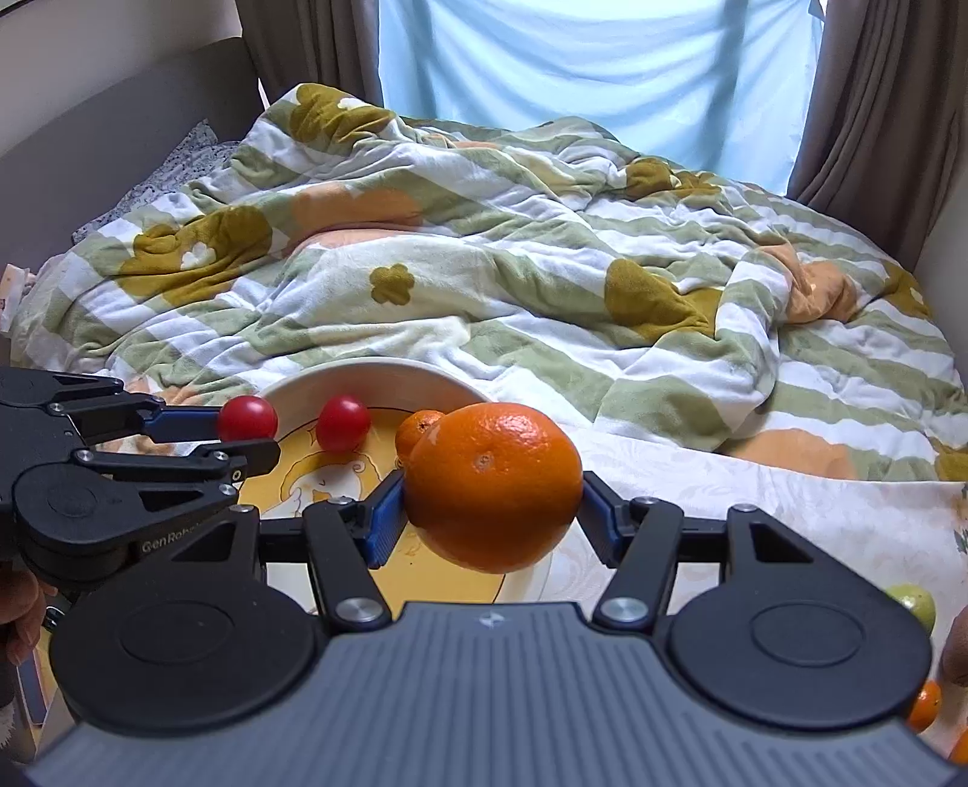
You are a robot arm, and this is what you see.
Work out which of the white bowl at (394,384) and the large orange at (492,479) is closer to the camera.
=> It's the large orange.
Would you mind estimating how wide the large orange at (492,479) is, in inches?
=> I'd estimate 1.9 inches.
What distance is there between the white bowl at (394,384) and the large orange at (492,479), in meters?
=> 0.156 meters
